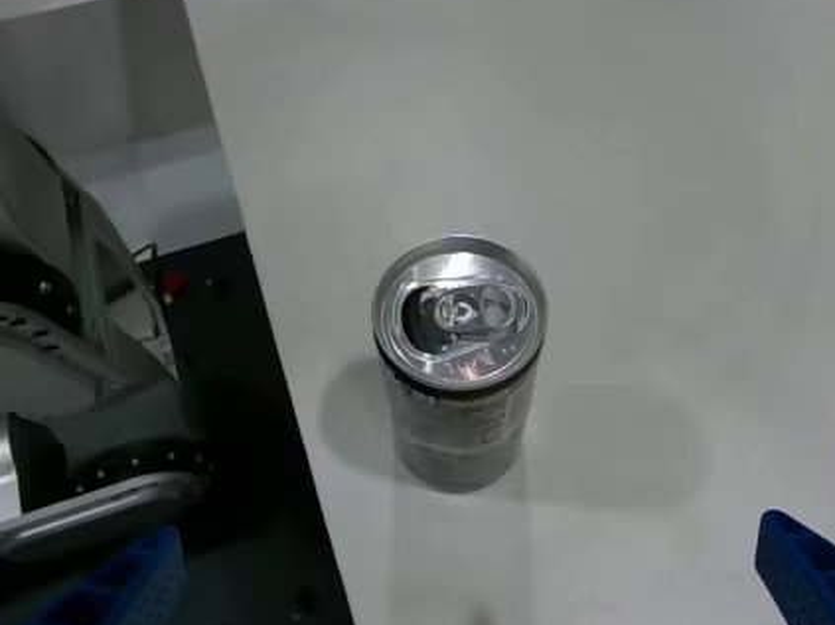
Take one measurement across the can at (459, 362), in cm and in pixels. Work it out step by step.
True size: about 4.5 cm
Edge pixels: (381, 362), (537, 362)
Apparent size = 537 - 381 = 156 px
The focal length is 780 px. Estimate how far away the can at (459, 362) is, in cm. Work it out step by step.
Distance from the camera = focal length * true size / apparent size = 780 * 4.5 / 156 = 22.5 cm
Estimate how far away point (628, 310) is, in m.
0.349
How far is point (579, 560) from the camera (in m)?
0.294
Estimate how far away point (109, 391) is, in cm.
57.9
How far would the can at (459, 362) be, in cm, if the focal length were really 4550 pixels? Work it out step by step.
Distance from the camera = focal length * true size / apparent size = 4550 * 4.5 / 156 = 131.2 cm
